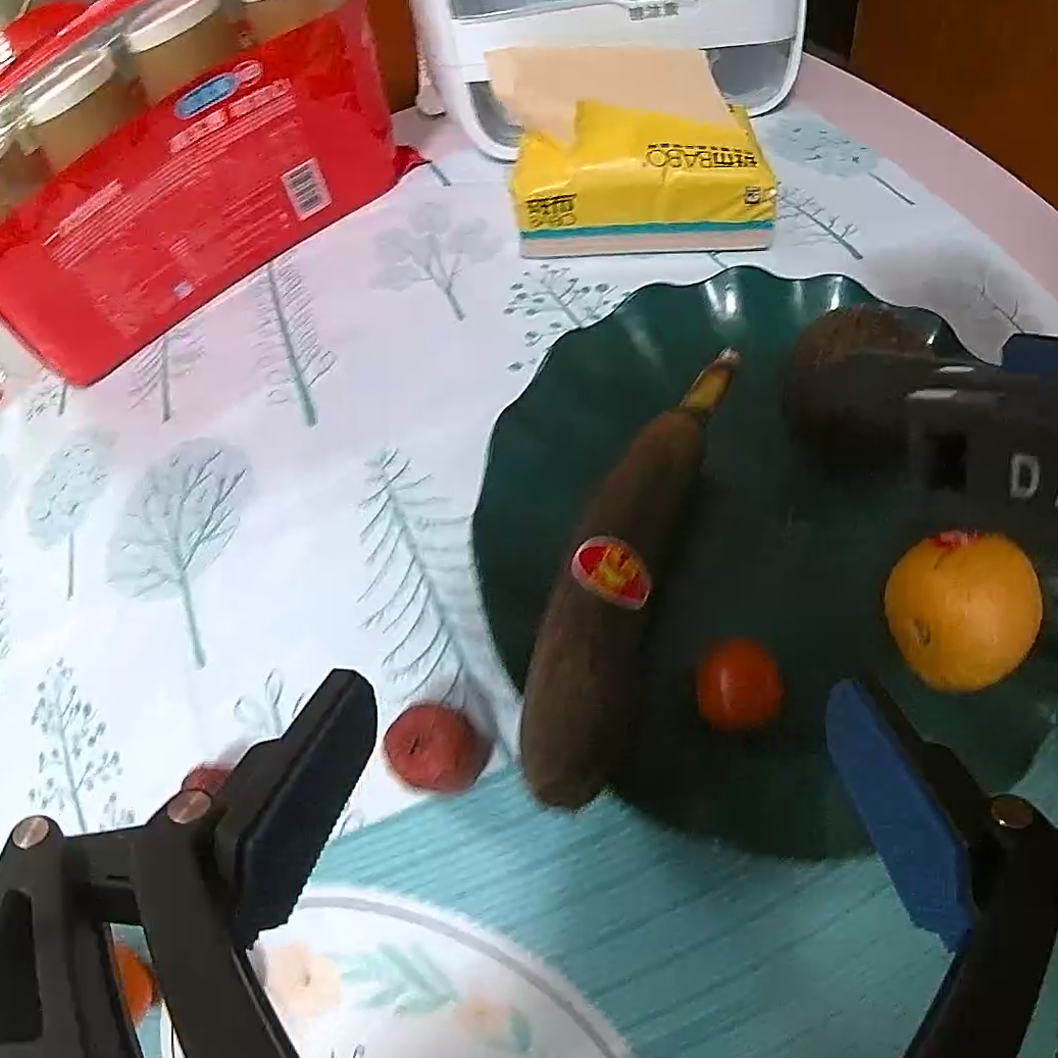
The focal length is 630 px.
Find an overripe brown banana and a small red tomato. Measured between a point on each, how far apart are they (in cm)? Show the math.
Overripe brown banana: at (614, 594), depth ≈ 18.4 cm
Small red tomato: at (739, 683), depth ≈ 17.9 cm
Gap in the image plane ≈ 4.6 cm
Depth gap = 18.4 - 17.9 = 0.5 cm
Straight-line distance = √(gap in the image plane² + depth gap²) = √(4.6² + 0.5²) = 4.6 cm
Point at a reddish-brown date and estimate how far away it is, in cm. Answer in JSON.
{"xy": [435, 746], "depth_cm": 17.9}
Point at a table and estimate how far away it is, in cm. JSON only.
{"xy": [189, 453], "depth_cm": 27.7}
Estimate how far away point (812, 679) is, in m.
0.199
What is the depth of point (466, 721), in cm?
18.8
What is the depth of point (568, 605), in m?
0.182
